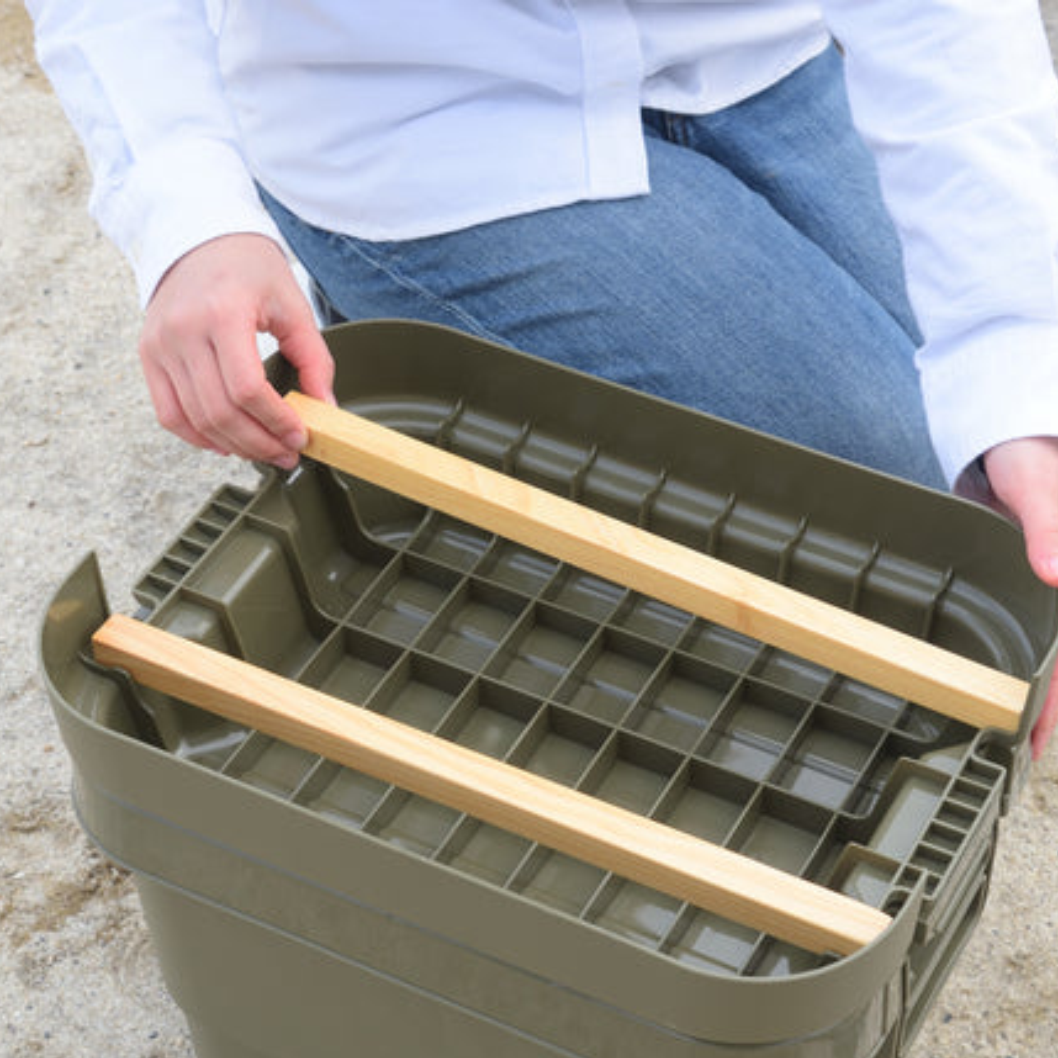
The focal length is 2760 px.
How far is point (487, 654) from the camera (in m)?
1.392
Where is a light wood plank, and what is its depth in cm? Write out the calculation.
Location: (494, 787)
Endpoints: (94, 639), (871, 935)
Apparent span = sqrt((871 - 94)^2 + (935 - 639)^2) = 831 px
Physical span: about 37.5 cm
Distance from the camera = focal length * physical span / apparent span = 2760 * 37.5 / 831 = 124.5 cm
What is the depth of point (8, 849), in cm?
176.1
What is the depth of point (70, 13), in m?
1.531
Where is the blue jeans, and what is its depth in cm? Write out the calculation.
Location: (691, 277)
Endpoints: (292, 247), (903, 297)
Apparent span = sqrt((903 - 292)^2 + (297 - 247)^2) = 613 px
Physical span: about 34.3 cm
Distance from the camera = focal length * physical span / apparent span = 2760 * 34.3 / 613 = 154.4 cm
